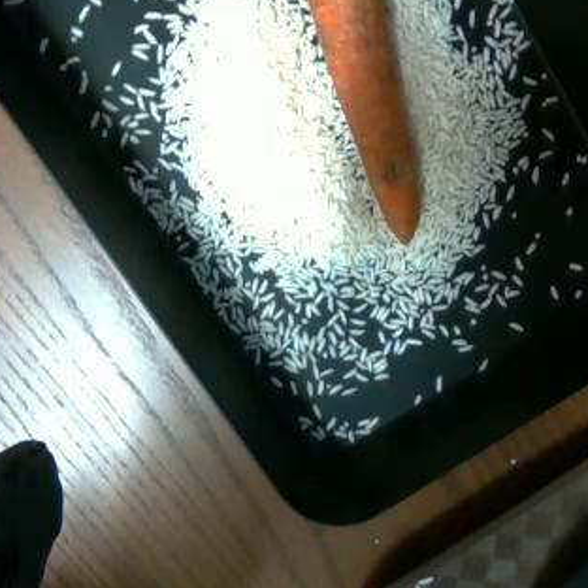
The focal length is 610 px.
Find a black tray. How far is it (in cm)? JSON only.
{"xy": [340, 481], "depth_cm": 25.2}
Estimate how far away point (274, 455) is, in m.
0.24
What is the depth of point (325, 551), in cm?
27.7
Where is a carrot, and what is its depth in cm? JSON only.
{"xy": [377, 106], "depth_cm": 22.3}
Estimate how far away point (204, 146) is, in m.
0.24
